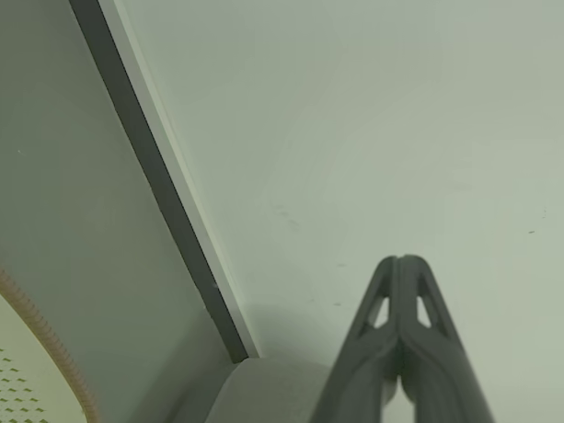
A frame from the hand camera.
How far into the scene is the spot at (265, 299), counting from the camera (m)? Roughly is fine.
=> 0.80
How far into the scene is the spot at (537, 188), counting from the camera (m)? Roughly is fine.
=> 0.58
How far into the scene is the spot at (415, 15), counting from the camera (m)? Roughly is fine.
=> 0.54
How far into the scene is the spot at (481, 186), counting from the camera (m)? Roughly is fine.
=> 0.60
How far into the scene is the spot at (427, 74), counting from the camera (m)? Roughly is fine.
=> 0.56
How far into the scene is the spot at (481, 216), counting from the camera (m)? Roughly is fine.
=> 0.62
